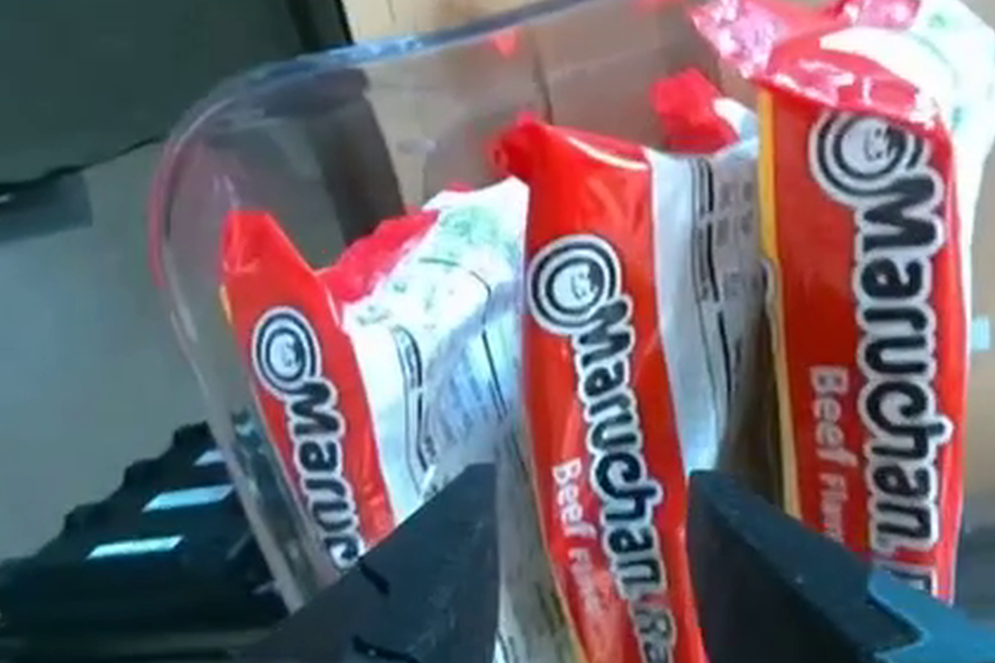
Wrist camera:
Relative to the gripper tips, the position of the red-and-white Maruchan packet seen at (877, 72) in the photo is higher.
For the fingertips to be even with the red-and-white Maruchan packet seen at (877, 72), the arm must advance 11 mm.
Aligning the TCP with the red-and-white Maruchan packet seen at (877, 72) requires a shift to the right.
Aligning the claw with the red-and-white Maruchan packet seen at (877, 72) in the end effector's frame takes 35 mm right and 57 mm up.
